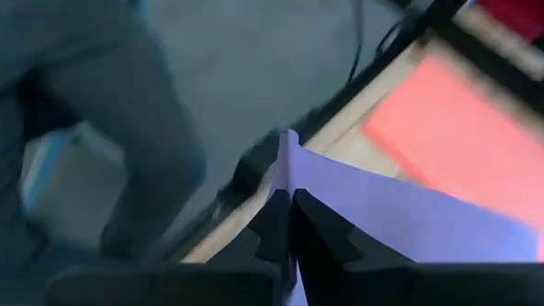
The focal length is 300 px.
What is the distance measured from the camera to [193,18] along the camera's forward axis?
4.921 feet

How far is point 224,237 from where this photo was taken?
253 mm

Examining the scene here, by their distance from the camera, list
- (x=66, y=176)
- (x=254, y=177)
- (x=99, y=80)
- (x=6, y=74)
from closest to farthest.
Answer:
1. (x=254, y=177)
2. (x=6, y=74)
3. (x=99, y=80)
4. (x=66, y=176)

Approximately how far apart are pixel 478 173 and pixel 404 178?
11.7 cm

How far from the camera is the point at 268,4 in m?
1.720

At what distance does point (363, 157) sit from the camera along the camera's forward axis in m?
0.338

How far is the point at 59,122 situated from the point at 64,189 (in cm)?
52.3

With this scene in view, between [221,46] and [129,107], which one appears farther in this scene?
[221,46]

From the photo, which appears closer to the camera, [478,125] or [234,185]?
[234,185]

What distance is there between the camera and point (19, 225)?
0.452 metres

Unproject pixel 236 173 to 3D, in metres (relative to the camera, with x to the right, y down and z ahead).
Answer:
(-0.031, 0.018, 0.258)

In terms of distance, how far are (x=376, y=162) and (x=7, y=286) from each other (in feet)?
1.884

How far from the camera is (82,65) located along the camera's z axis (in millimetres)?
486

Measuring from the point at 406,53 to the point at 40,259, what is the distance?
69.0cm

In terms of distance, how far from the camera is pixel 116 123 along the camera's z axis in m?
0.539

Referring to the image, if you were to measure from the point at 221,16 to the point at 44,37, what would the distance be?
1252mm

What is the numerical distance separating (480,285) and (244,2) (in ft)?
6.124

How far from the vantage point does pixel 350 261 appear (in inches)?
2.32

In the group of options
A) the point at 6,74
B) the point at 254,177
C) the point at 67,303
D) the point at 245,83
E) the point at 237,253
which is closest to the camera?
the point at 67,303

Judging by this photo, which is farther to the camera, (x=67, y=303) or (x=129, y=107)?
(x=129, y=107)

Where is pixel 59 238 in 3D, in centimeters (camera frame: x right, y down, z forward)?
(-40.0, 16.2, 54.0)

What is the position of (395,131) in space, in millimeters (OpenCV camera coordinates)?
(154, -26, 372)

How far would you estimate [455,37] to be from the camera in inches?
20.21
